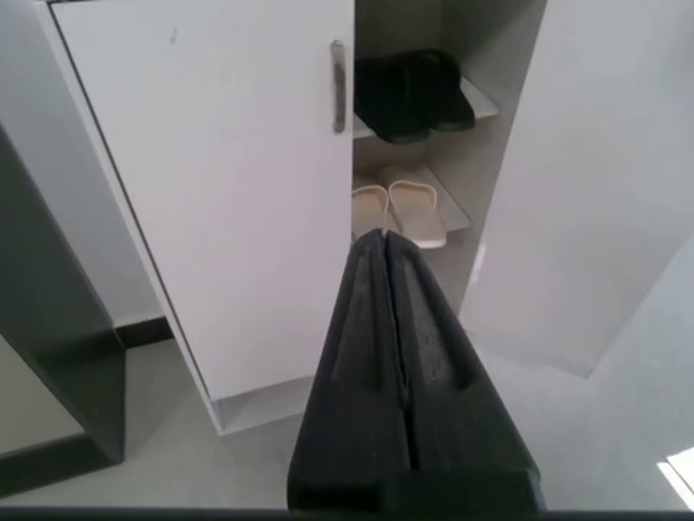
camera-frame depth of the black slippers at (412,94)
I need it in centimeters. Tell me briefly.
Estimated at 72.5 cm.

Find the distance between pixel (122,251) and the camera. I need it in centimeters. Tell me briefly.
Somewhere near 97.3 cm.

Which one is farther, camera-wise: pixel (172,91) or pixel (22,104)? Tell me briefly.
Looks like pixel (22,104).

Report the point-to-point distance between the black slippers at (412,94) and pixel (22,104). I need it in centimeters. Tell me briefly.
About 60.9 cm, straight-line.

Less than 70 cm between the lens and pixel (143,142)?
yep

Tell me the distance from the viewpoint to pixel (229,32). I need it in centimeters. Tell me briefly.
Approximately 46.2 cm.

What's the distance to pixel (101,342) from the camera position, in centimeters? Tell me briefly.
Roughly 100.0 cm.

